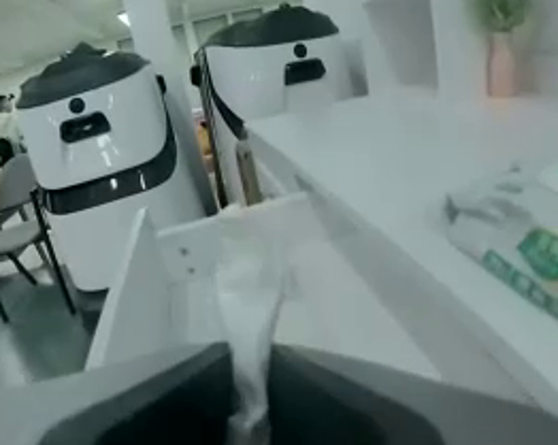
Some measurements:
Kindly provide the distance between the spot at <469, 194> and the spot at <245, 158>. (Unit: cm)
70.0 centimeters
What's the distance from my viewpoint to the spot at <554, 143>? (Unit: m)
0.301 meters
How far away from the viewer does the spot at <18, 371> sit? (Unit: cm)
113.9 centimeters
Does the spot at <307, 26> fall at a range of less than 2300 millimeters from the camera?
Yep
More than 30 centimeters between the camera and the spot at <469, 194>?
Nope
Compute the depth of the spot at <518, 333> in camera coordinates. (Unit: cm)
13.0 centimeters
